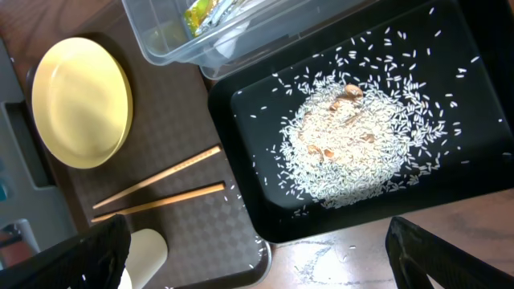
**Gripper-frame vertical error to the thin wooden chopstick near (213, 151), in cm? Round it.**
It's 8 cm down in the gripper's frame.

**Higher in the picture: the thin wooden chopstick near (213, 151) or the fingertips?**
The thin wooden chopstick near (213, 151) is higher in the picture.

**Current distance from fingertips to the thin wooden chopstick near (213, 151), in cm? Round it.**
About 24 cm.

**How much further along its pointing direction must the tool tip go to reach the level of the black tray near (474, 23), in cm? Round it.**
Around 19 cm to go.

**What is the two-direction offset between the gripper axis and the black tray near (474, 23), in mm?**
Go 198 mm right and 72 mm up.

